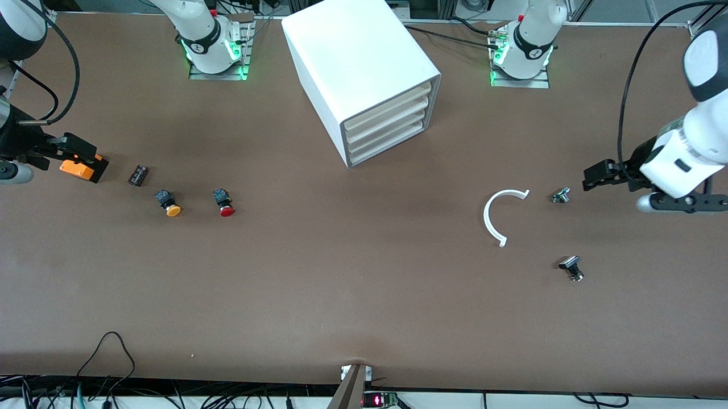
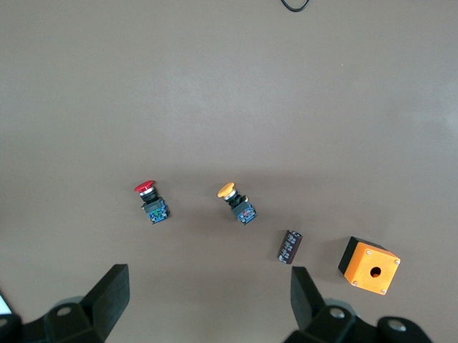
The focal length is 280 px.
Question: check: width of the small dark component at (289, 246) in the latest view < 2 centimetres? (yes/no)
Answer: no

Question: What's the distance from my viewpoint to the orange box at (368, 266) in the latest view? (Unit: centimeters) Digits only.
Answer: 51.4

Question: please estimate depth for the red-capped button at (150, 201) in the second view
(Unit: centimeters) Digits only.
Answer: 52.7

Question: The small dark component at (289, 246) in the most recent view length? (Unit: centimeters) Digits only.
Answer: 6.7

